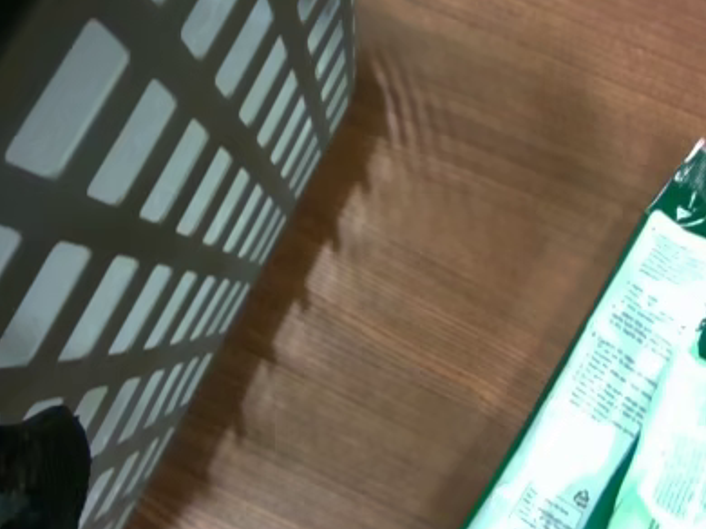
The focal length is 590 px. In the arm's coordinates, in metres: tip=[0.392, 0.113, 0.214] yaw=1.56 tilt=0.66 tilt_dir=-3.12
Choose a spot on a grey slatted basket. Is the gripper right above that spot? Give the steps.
Grey slatted basket: pixel (76, 176)
Where the gripper would land: (429, 380)
Gap right in the picture ~ -0.073 m
Gap up in the picture ~ 0.049 m
Picture right, in the arm's axes = (cos(yaw), sin(yaw)) = (cos(1.56), sin(1.56)) = (0.011, 1.000)
Picture up, in the arm's axes = (-sin(yaw), cos(yaw)) = (-1.000, 0.011)
Move = gap right * picture right + gap up * picture up = -0.073 * (0.011, 1.000) + 0.049 * (-1.000, 0.011) = (-0.050, -0.072) m
Target = tip + move = (0.392, 0.113) + (-0.050, -0.072) = (0.342, 0.041) m
Length of the move = sqrt((-0.050)**2 + (-0.072)**2) = 0.088 m
Lined up (within 0.02 m)? 0.088 >= 0.02, so no
